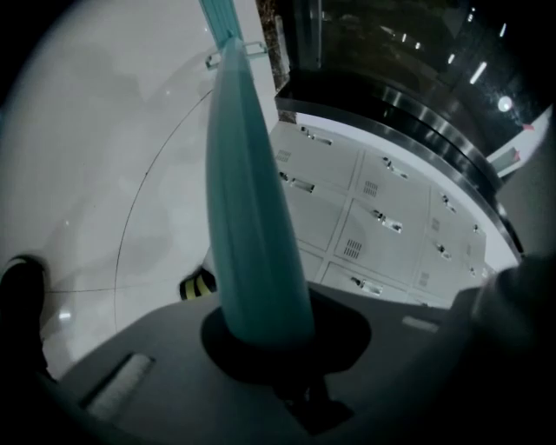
<question>is the point at (305, 176) further away than 30 centimetres from cam</question>
<answer>yes</answer>
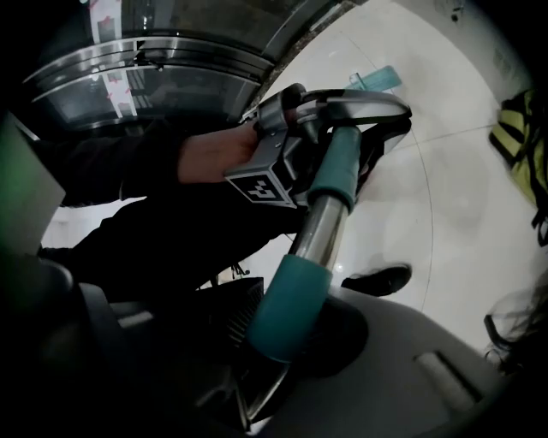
<question>is the point at (290, 149) further away than 25 centimetres from cam</question>
<answer>no</answer>
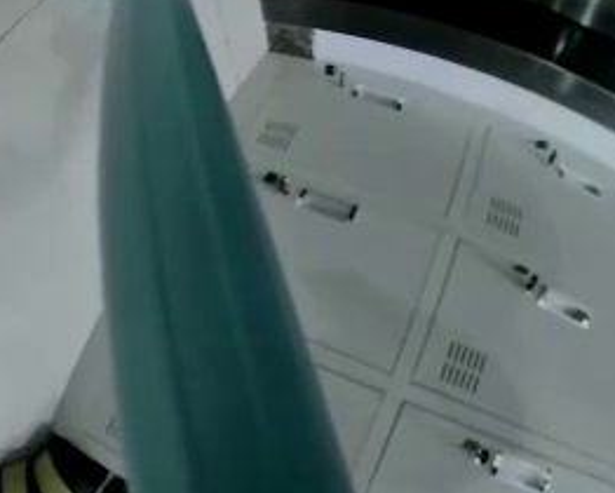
<question>is the point at (106, 423) further away than 27 centimetres from cam</question>
<answer>yes</answer>
